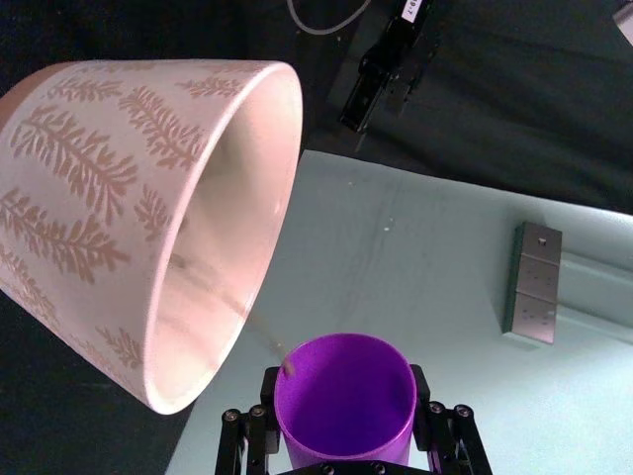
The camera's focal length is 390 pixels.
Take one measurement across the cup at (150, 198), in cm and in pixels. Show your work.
Physical size ≈ 10.2 cm
Opposite edges: (150, 60), (150, 407)
Size in the image = 407 - 60 = 347 px
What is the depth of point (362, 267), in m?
0.834
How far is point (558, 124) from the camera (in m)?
0.774
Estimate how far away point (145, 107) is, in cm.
10.0
